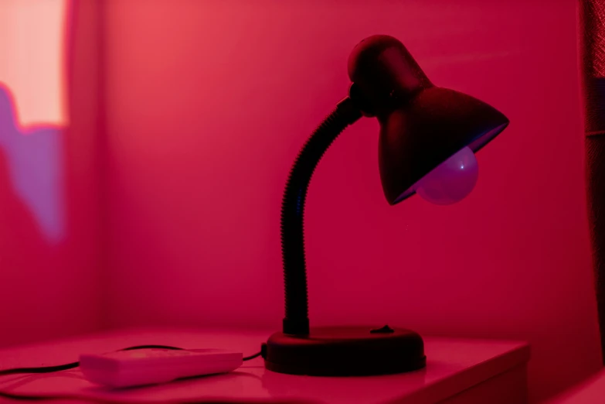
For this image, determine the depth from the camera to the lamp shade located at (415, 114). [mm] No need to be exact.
Estimated at 927 millimetres.

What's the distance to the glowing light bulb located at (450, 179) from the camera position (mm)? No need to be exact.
About 946 millimetres from the camera.

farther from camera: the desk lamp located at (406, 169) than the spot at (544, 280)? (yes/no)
No.

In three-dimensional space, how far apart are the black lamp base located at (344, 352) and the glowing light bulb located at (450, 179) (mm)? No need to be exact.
Roughly 196 millimetres.

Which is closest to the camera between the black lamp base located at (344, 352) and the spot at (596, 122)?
That would be the black lamp base located at (344, 352).

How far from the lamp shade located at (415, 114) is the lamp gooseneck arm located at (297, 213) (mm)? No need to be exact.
Looks like 188 millimetres.

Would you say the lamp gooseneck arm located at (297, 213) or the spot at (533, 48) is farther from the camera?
The spot at (533, 48), by depth.

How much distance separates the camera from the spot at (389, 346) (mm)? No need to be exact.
The camera is 960 millimetres from the spot at (389, 346).

